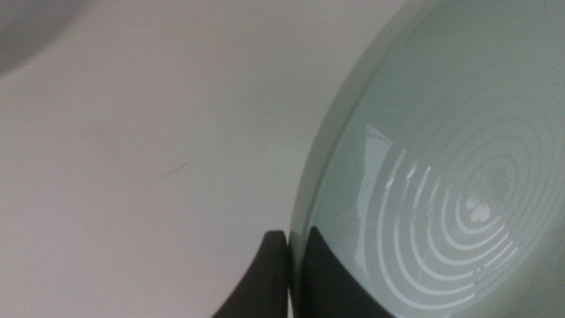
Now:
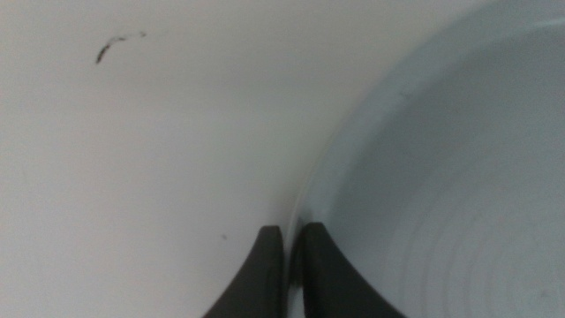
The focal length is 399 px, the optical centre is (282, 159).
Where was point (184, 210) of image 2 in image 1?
out of view
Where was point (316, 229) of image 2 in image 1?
on the gripper
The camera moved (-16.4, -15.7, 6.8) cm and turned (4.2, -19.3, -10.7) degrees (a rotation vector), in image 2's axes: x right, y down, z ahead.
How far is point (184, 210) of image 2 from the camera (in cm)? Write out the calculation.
Match in image 1: out of view, so can't triangulate
Estimated depth ≈ 11.9 cm
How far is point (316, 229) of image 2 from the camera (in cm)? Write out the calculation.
Match in image 1: it moves with the camera, so can't triangulate
Estimated depth ≈ 11.6 cm
